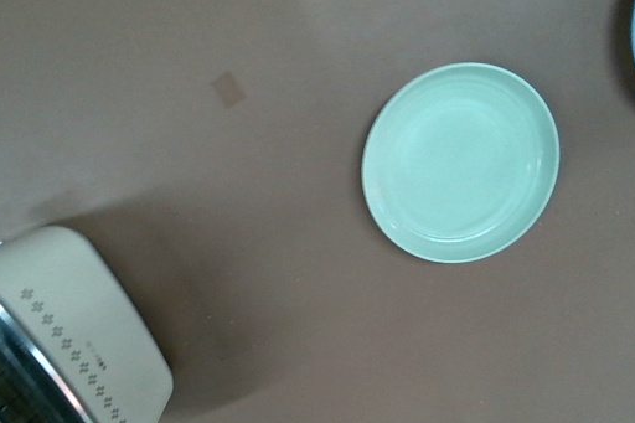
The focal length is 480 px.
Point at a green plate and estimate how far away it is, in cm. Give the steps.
Location: (459, 161)
Opposite edges: (460, 63), (460, 262)
Apparent span = 262 - 63 = 199 px
Physical span ≈ 20.0 cm
Depth = focal length * physical span / apparent span = 480 * 20.0 / 199 = 48.2 cm
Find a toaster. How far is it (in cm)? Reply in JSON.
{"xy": [51, 339], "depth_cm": 40.2}
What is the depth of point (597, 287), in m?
0.55
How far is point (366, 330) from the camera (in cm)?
57.4
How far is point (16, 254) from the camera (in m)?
0.43
